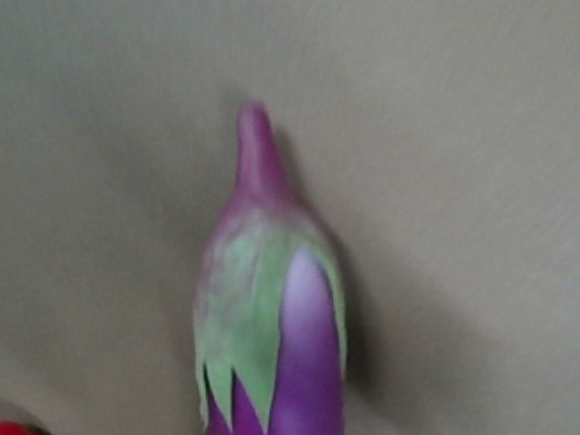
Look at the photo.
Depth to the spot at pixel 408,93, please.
The depth is 18.0 centimeters.
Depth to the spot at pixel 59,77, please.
The depth is 19.6 centimeters.
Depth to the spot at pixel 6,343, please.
The depth is 20.6 centimeters.
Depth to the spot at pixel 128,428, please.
The depth is 20.3 centimeters.
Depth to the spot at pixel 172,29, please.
The depth is 19.0 centimeters.
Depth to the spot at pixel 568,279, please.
The depth is 17.7 centimeters.
